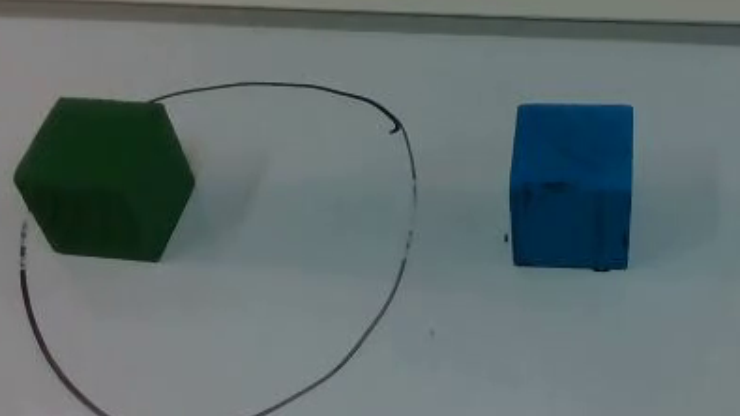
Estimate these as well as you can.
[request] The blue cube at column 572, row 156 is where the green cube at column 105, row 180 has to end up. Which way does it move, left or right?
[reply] right
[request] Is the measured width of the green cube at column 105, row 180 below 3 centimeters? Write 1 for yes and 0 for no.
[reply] 0
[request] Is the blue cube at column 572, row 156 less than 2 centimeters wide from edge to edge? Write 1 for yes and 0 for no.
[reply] 0
